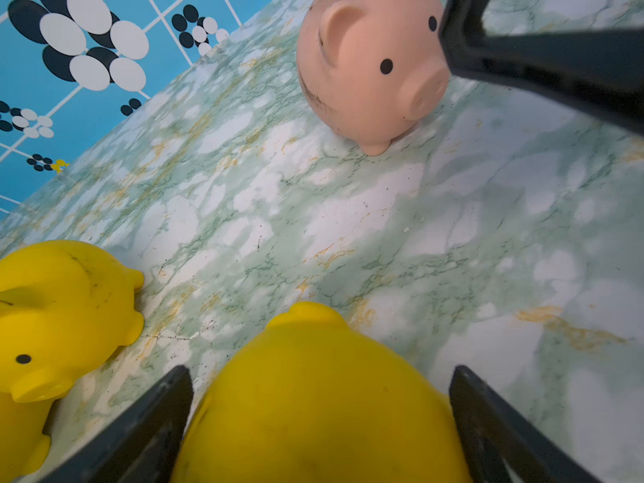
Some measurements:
Input: How far above or below the gripper's pointing line does the pale pink piggy bank at pixel (373,73) sit in the in-hand camera?
Output: Up 9.2 centimeters
Input: What's the distance between the gripper's fingertips and the yellow piggy bank at pixel (48,317)?
Output: 20.9 centimeters
Input: Left or right of the claw is the pale pink piggy bank at pixel (373,73)?
Output: Right
Input: what's the forward distance to the pale pink piggy bank at pixel (373,73) from the fingertips along the gripper's axis
Output: 12.1 centimeters
